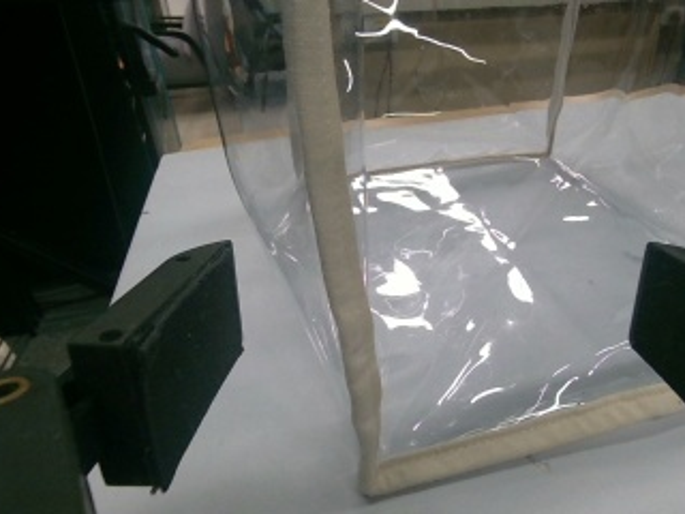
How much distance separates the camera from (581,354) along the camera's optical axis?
7.61 inches

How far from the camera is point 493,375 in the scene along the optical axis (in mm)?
189

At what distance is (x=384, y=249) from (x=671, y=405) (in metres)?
0.16

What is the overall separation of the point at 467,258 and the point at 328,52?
0.572ft

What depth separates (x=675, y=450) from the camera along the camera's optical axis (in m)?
0.15

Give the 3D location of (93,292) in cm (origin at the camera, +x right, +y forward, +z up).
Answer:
(-70.2, 138.7, -10.1)

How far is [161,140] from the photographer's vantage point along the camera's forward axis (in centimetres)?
163.8

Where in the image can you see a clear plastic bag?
[469, 266]

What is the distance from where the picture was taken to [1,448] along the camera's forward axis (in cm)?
5.4

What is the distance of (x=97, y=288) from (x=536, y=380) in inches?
53.66

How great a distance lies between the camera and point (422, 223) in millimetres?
301

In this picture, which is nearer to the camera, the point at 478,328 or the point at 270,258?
the point at 478,328

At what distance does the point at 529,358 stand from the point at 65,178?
4.388ft

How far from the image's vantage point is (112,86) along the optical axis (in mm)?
1273

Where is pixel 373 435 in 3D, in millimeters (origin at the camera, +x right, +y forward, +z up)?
(10, 142, -55)

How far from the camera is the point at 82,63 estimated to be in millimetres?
1155

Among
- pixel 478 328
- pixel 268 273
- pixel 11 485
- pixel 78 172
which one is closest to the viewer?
pixel 11 485

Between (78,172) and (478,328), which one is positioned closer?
(478,328)
